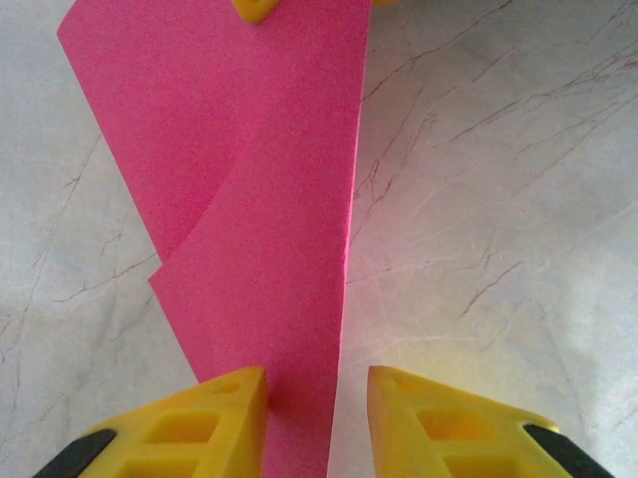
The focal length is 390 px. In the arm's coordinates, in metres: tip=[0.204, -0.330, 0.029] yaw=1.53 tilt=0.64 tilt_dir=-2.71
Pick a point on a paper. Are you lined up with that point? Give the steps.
Paper: pixel (226, 117)
Where the gripper would land, going straight down: (326, 380)
Error right in the image ≈ -0.028 m
Error up in the image ≈ 0.073 m
Image right, in the arm's axes = (cos(yaw), sin(yaw)) = (cos(1.53), sin(1.53)) = (0.041, 0.999)
Image up, in the arm's axes = (-sin(yaw), cos(yaw)) = (-0.999, 0.041)
Move = error right × image right + error up × image up = -0.028 × (0.041, 0.999) + 0.073 × (-0.999, 0.041) = (-0.074, -0.025) m
New position = tip + move = (0.204, -0.330) + (-0.074, -0.025) = (0.130, -0.355) m
Length of the move = √((-0.074)² + (-0.025)²) = 0.078 m
Lined up (within 0.02 m)? 0.078 ≥ 0.02, so no
